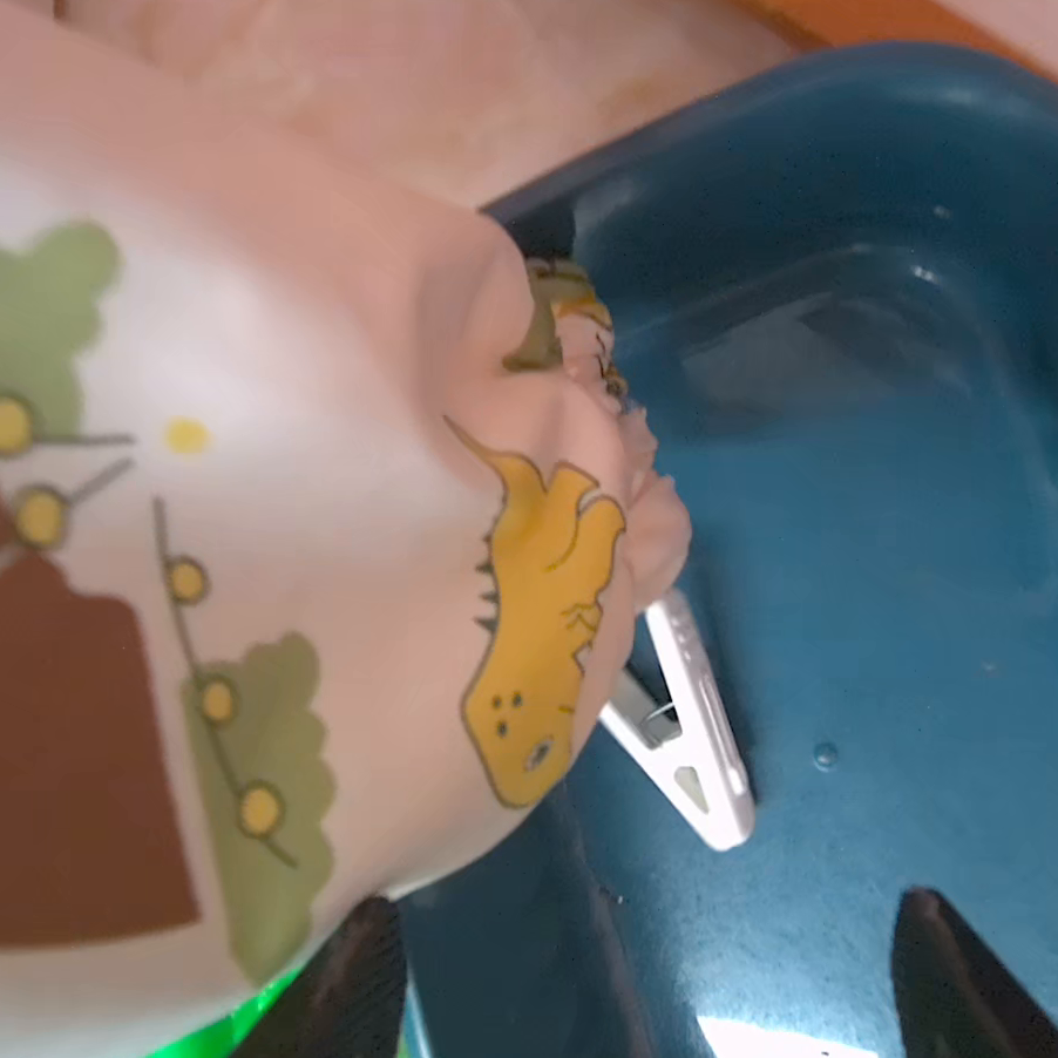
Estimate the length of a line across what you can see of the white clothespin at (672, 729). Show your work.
True span ≈ 2.6 cm
Edge pixels: (622, 746), (725, 712)
Span in pixels = √((725 - 622)² + (746 - 712)²) = 108 px
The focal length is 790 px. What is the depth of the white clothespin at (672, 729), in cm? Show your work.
Distance = focal length × true span / span in pixels = 790 × 2.6 / 108 = 19.0 cm
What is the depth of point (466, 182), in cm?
22.5
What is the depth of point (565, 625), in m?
0.108
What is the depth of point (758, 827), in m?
0.195
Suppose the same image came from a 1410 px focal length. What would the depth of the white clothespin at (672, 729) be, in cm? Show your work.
Distance = focal length × true span / span in pixels = 1410 × 2.6 / 108 = 33.9 cm
